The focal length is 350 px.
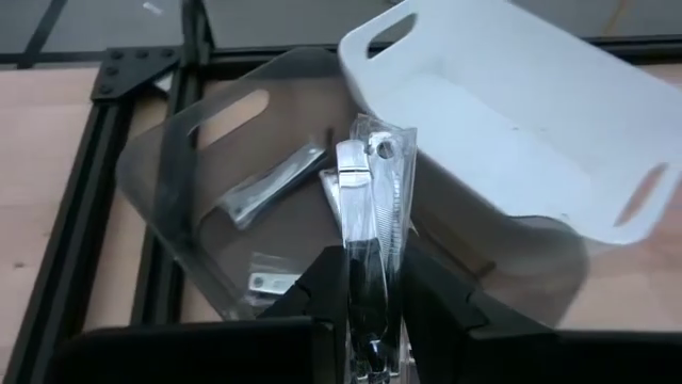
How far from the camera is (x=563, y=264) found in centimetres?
17.5

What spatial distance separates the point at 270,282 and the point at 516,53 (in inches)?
9.95

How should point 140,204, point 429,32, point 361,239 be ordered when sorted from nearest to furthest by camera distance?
point 361,239
point 140,204
point 429,32

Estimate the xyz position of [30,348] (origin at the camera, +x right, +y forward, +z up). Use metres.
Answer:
(-0.162, 0.176, -0.078)

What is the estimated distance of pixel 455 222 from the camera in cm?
23.1

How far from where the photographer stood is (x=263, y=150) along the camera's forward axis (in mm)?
247

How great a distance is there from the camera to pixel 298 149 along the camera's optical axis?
0.265m

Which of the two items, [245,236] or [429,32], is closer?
[245,236]

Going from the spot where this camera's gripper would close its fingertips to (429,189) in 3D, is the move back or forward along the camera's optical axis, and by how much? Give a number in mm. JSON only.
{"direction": "forward", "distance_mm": 117}

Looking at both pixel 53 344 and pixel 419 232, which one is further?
pixel 419 232

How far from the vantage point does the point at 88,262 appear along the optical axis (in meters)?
0.214

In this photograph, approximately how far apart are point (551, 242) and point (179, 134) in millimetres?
203

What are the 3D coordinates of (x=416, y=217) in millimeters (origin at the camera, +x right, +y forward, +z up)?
(52, 247, -15)

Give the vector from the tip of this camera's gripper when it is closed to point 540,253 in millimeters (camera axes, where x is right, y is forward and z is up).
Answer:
(95, 74, -12)

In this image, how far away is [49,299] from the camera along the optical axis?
0.192m

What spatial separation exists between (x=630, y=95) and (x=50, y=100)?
1.445 feet

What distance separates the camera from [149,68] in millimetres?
279

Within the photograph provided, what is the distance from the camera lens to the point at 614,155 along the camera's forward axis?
0.251 m

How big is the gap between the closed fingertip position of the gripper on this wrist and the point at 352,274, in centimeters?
2.9

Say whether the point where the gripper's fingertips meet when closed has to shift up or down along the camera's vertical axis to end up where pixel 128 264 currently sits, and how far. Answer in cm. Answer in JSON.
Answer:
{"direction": "down", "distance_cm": 2.5}

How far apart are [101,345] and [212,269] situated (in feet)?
0.650

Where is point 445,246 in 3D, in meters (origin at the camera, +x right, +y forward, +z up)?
(0.070, 0.238, -0.035)

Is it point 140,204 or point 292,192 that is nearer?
point 140,204

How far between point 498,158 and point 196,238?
9.36 inches

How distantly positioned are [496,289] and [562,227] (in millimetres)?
75

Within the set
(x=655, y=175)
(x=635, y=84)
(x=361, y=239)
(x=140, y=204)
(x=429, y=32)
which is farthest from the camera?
(x=429, y=32)

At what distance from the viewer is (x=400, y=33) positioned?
0.284 meters
